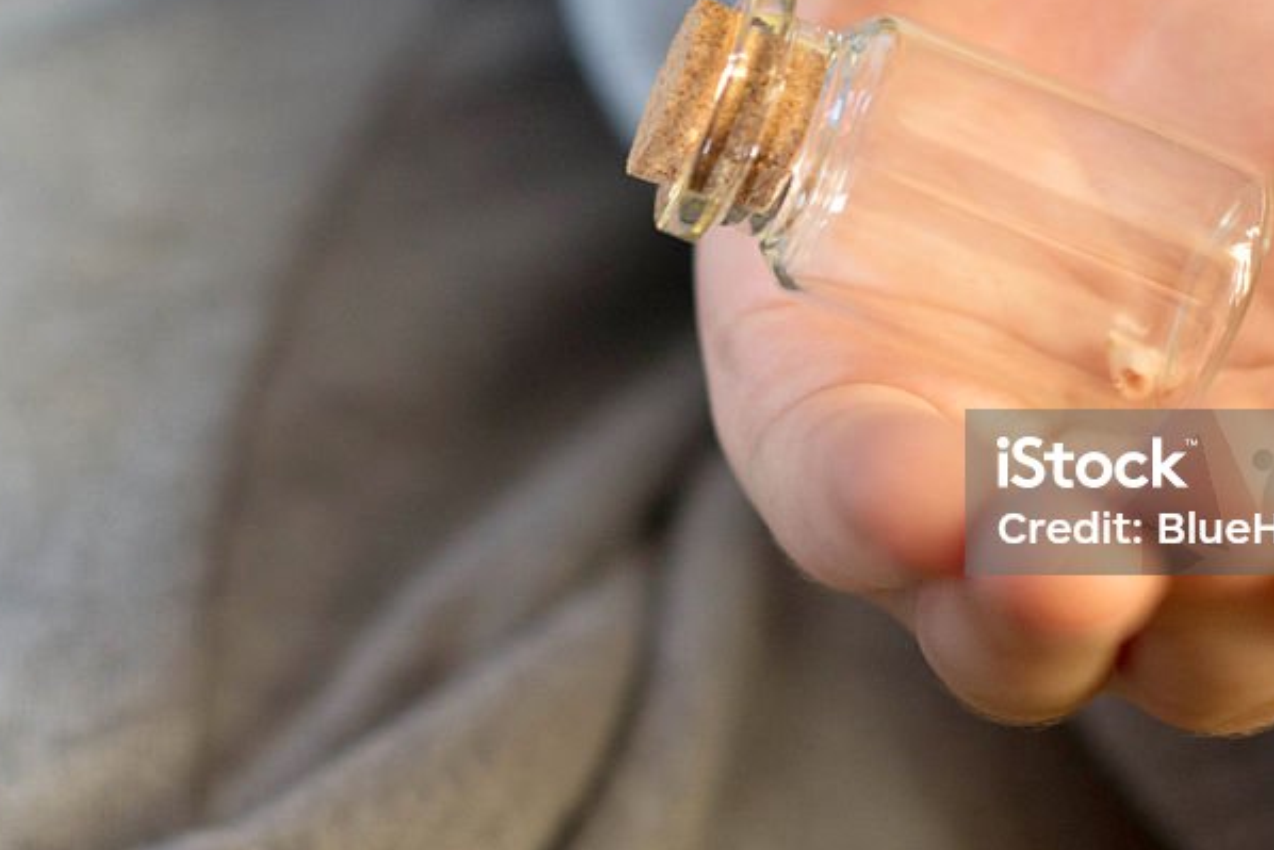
1. Give me the width of the small glass bottle, please. Report lengths in metres. Use a full sentence.
The breadth of the small glass bottle is about 0.020 metres.
2. How long is the small glass bottle physically, in metres? Use a full sentence.
At full length, the small glass bottle measures close to 0.042 metres.
3. camera to the small glass bottle distance pls
Report lengths in metres. Use a full sentence.
Relative to the camera, the small glass bottle sits at a depth of 0.180 metres.
